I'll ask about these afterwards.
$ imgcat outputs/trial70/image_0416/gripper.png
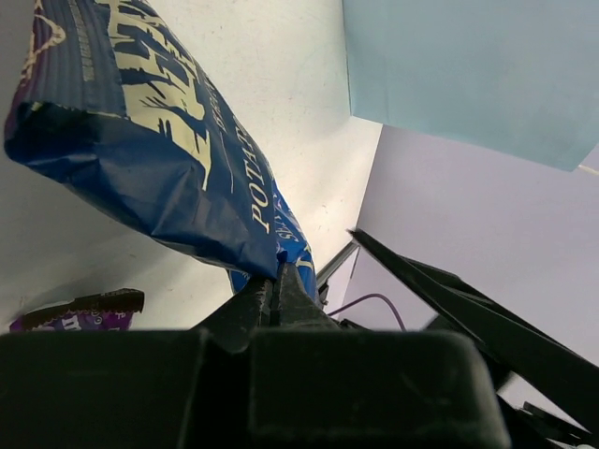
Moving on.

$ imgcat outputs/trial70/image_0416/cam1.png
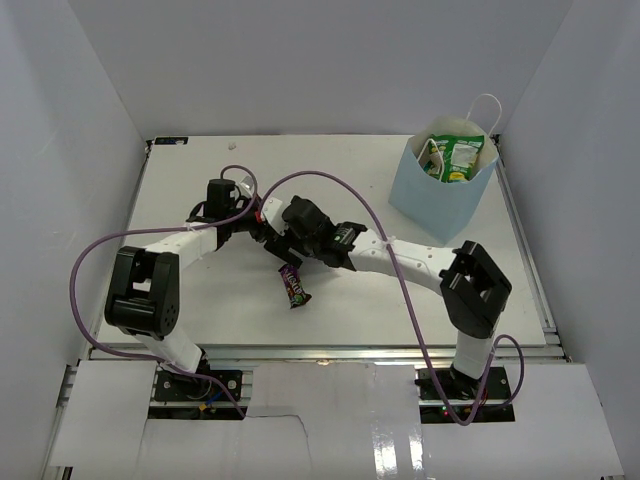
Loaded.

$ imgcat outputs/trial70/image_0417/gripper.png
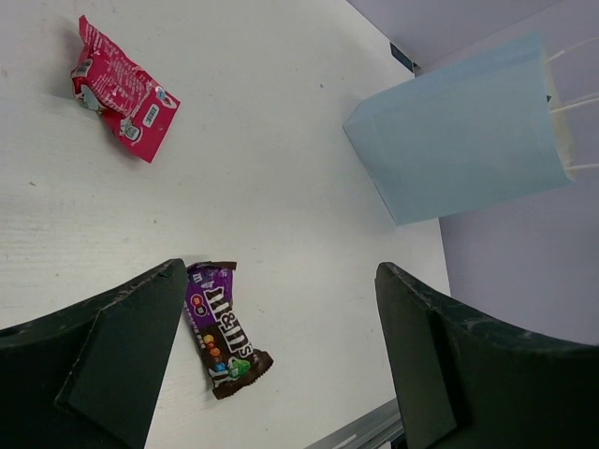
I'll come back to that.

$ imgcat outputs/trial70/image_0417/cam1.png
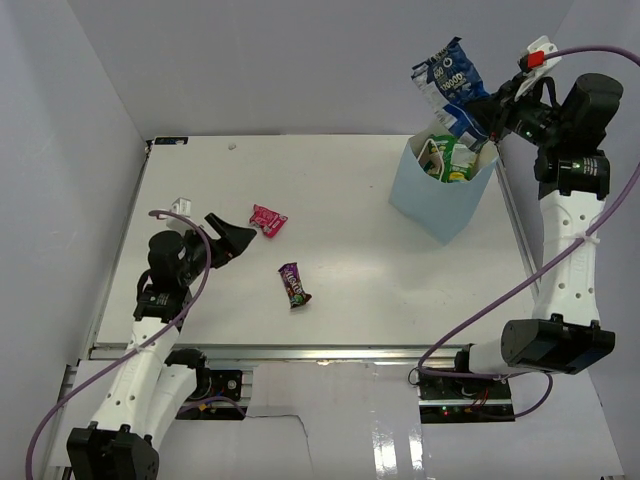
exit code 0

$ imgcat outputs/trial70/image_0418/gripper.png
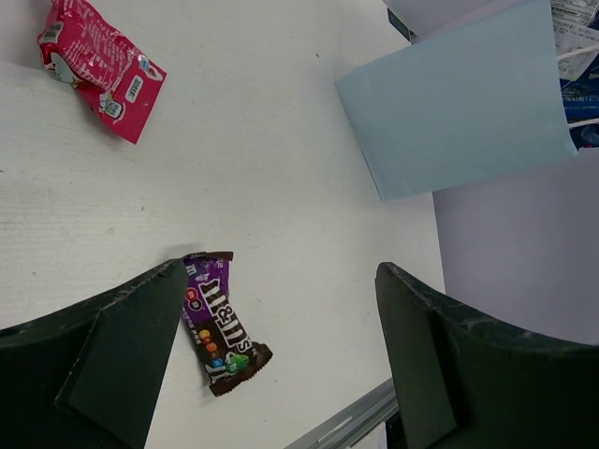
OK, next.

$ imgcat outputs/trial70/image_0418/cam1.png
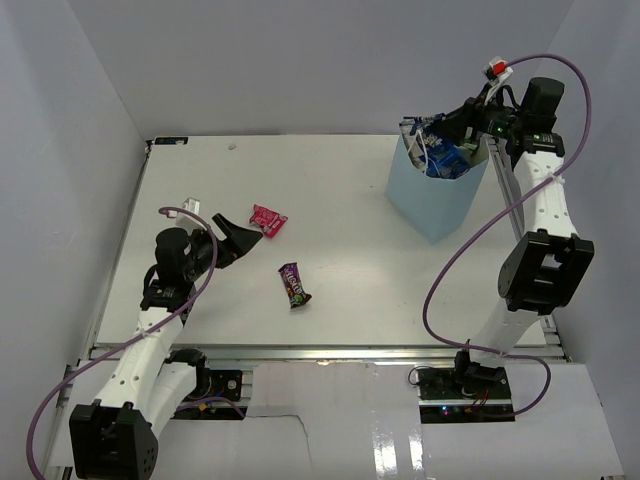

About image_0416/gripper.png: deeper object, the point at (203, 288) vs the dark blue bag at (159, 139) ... the point at (203, 288)
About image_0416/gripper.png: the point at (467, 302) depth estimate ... 148 mm
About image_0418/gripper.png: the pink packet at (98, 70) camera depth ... 257 mm
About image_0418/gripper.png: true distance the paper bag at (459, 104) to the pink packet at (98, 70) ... 421 mm
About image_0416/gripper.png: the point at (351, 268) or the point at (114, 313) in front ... the point at (114, 313)
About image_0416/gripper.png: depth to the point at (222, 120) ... 119 mm
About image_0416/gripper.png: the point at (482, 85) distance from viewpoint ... 369 mm
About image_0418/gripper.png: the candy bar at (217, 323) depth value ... 303 mm
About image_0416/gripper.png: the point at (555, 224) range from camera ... 676 mm
